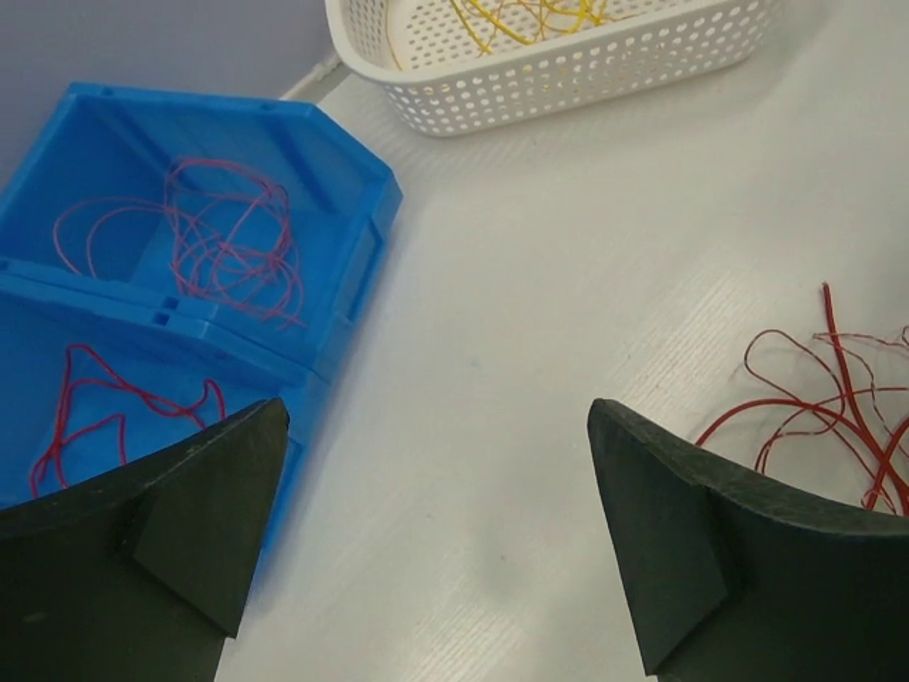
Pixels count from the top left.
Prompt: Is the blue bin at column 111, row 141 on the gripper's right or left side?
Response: Left

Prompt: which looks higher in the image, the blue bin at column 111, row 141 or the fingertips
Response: The blue bin at column 111, row 141

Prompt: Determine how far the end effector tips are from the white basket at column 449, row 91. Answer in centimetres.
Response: 30.8 centimetres

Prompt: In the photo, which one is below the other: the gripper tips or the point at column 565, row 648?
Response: The point at column 565, row 648

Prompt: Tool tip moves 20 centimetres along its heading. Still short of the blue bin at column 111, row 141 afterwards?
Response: Yes

